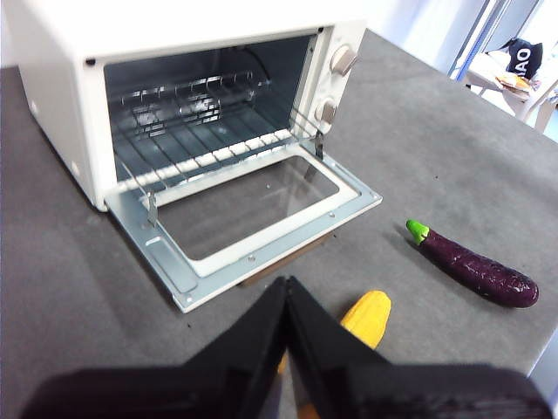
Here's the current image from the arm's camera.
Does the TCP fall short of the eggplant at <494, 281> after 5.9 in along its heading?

yep

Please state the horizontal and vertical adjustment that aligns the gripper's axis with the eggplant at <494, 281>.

247 mm right, then 174 mm down

